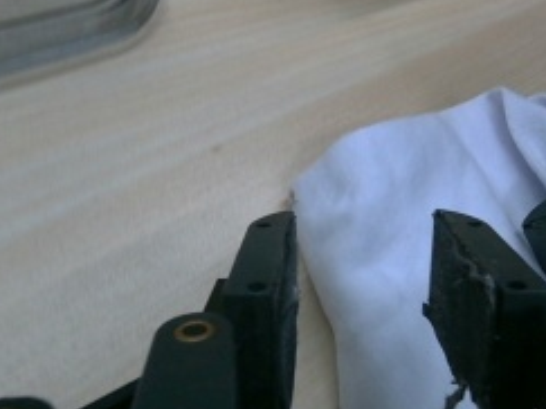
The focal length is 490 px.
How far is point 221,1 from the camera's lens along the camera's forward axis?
18.4 centimetres

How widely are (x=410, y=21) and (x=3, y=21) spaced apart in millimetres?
156

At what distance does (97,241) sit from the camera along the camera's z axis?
12.9 cm

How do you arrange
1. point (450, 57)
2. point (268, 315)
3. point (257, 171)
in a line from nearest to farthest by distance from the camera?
point (268, 315), point (257, 171), point (450, 57)

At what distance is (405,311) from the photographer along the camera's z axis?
0.117m

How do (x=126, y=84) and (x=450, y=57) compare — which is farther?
(x=450, y=57)

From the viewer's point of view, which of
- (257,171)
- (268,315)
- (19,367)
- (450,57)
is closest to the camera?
(268,315)

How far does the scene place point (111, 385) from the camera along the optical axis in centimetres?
11.4

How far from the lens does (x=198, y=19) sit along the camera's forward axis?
0.177 metres

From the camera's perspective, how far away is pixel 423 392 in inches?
4.08

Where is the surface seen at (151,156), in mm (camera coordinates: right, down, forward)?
(-34, -14, 145)

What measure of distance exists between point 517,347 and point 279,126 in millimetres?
113

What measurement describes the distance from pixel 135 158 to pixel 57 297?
0.144 ft

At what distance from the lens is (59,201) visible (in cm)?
13.1

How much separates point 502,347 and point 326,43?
0.490 ft

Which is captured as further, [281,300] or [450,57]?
[450,57]

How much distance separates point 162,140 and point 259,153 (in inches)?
1.16

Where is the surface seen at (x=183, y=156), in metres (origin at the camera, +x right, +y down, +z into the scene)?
(-0.026, -0.014, 0.148)

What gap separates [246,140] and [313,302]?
0.057m

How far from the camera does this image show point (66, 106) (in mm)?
145

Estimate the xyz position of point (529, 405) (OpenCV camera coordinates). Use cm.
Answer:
(3.9, 3.1, 7.0)

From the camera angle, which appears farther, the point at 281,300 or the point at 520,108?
the point at 520,108

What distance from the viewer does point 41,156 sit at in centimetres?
13.6
